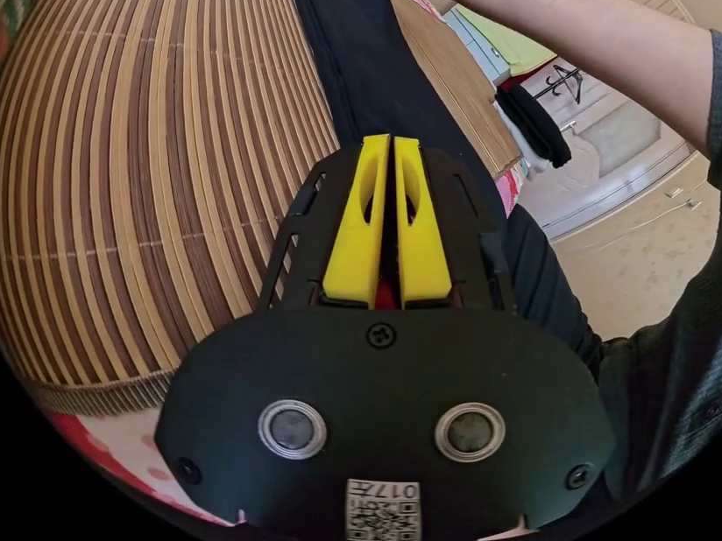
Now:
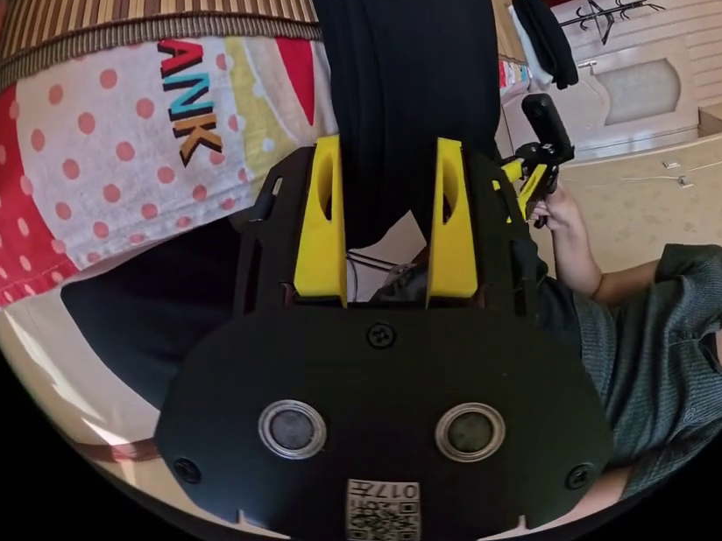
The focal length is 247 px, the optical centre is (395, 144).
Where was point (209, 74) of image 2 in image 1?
hidden
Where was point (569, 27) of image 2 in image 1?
[543, 97]
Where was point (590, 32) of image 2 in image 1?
[562, 96]
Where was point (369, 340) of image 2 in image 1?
on the gripper
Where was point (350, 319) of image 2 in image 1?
on the gripper
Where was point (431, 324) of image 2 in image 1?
on the gripper
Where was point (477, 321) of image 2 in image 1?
on the gripper
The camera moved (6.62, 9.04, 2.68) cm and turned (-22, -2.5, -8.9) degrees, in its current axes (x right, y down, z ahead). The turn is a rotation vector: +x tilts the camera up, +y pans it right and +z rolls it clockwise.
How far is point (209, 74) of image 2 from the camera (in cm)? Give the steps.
Match in image 1: hidden, so can't triangulate
Depth ≈ 11.2 cm
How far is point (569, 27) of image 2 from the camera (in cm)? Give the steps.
Match in image 1: (543, 97)
Lens distortion: too large to triangulate
Depth ≈ 191.0 cm
